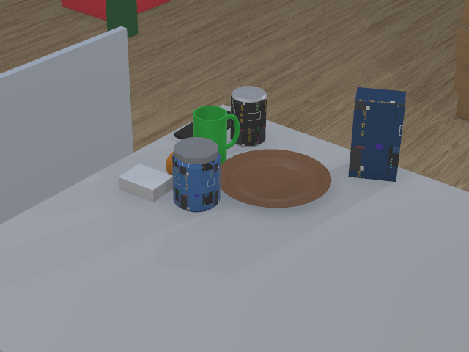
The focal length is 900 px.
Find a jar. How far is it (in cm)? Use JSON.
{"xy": [196, 174], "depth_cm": 160.8}
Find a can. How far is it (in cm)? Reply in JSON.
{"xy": [249, 115], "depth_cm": 183.2}
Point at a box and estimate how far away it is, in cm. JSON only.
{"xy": [377, 133], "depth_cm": 171.3}
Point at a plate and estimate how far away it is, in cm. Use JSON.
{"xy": [274, 178], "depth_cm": 175.6}
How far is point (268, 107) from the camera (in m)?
3.540
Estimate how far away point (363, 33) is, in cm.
424.0
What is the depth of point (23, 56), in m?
3.954
